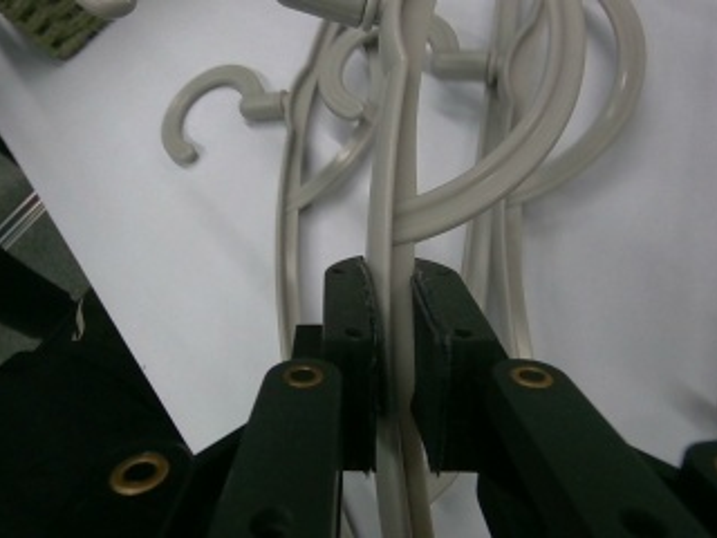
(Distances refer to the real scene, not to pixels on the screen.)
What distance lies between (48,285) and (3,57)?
25.5cm

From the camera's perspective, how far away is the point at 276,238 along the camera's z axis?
0.212 meters

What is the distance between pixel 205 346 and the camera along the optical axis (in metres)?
0.215

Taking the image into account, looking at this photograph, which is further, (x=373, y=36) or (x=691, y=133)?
(x=373, y=36)

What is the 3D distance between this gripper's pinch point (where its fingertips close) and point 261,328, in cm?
11.0

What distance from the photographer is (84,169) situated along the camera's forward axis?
283 millimetres

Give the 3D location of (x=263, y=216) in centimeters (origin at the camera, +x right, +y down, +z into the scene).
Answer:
(-4.6, -2.5, 23.1)

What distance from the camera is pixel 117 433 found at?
0.872 feet

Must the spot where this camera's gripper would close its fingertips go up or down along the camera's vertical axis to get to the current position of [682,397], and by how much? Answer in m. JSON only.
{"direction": "down", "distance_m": 0.033}

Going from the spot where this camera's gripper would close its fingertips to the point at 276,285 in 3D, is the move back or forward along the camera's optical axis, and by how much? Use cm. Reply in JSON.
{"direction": "forward", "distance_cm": 9.2}

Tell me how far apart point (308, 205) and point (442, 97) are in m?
0.080

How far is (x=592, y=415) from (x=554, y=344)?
11.7 cm

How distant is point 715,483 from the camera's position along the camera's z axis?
0.181 feet

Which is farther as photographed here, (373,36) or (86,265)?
(86,265)

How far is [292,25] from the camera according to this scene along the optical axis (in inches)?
10.67

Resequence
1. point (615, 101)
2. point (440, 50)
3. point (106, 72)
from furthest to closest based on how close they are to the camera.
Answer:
point (106, 72) → point (440, 50) → point (615, 101)

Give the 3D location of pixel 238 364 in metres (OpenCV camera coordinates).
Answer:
(-0.052, 0.041, 0.207)

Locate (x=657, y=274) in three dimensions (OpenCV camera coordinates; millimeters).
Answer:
(105, 2, 172)

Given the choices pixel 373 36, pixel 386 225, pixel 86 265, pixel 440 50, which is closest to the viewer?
pixel 386 225

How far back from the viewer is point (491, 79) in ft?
0.648

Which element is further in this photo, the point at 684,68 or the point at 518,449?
the point at 684,68

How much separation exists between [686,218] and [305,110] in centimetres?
16.6

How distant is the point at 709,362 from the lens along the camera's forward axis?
0.159m

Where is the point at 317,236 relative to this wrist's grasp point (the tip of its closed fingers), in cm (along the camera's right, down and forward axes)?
(-2.4, -2.3, 10.6)

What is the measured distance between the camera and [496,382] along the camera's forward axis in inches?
2.82

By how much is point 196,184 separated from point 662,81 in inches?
8.48

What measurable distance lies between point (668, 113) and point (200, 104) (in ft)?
0.745
